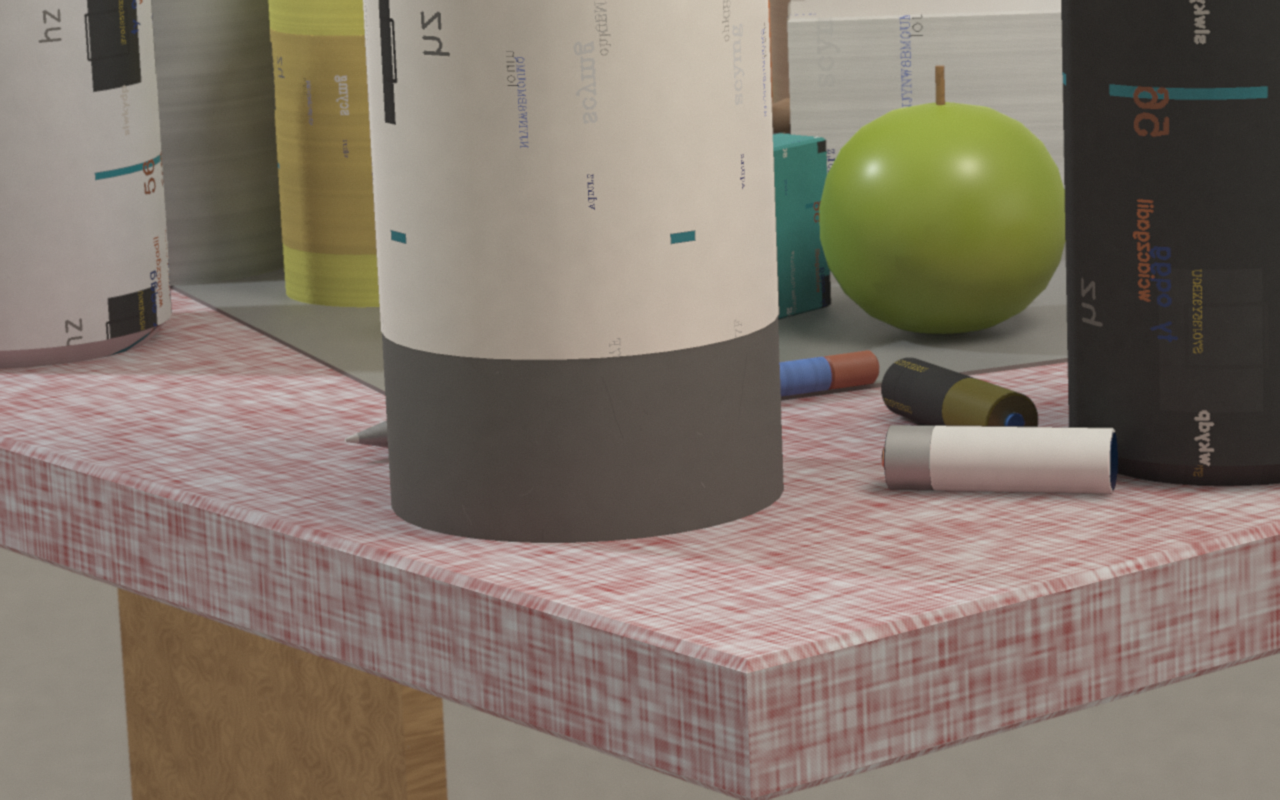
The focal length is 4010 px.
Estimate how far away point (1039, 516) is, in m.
0.86
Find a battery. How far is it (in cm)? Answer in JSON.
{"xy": [1001, 459], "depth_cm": 87.6}
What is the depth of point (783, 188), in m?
1.08
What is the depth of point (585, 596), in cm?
81.1
